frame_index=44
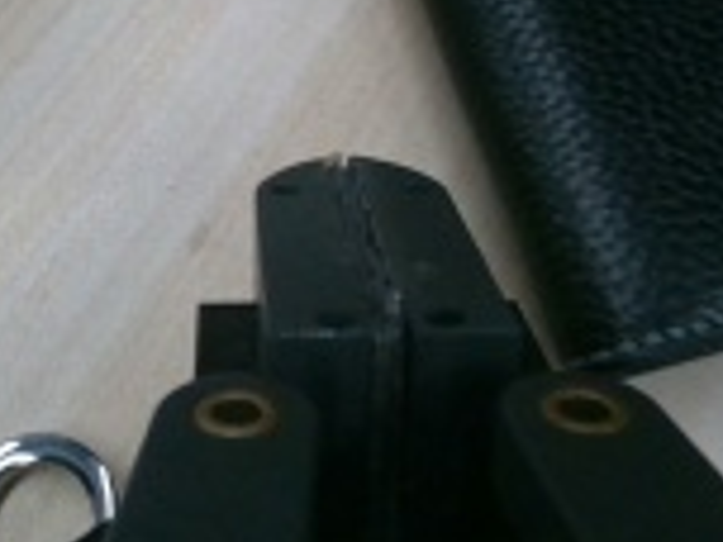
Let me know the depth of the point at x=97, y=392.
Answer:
14.0 cm
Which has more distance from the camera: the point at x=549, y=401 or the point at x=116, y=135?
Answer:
the point at x=116, y=135
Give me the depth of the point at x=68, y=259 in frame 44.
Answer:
14.4 cm
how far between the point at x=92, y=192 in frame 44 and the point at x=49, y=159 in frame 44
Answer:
0.8 cm
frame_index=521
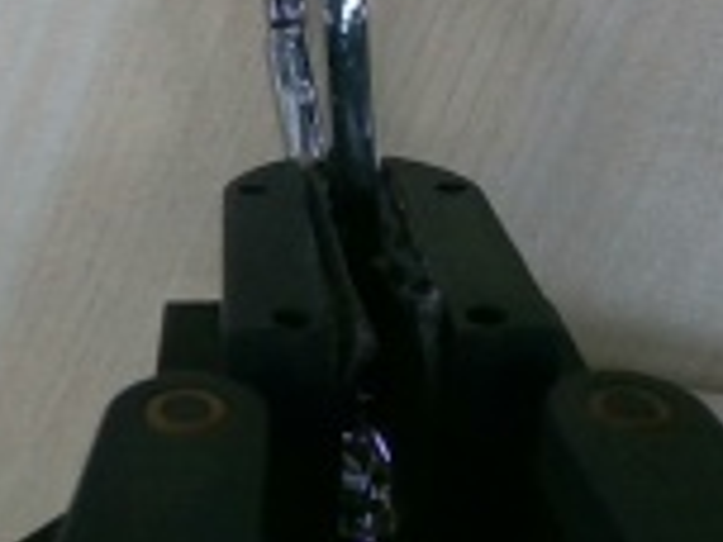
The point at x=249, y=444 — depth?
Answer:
6.8 cm
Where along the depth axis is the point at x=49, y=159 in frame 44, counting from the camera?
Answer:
14.7 cm
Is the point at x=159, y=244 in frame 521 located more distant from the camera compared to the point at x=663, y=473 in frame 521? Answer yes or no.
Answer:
yes
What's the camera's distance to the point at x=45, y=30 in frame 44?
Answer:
15.2 cm
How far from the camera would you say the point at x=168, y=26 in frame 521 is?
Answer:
11.5 cm
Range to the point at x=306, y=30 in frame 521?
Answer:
10.4 cm
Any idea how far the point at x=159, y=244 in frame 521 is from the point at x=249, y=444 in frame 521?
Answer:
5.9 cm
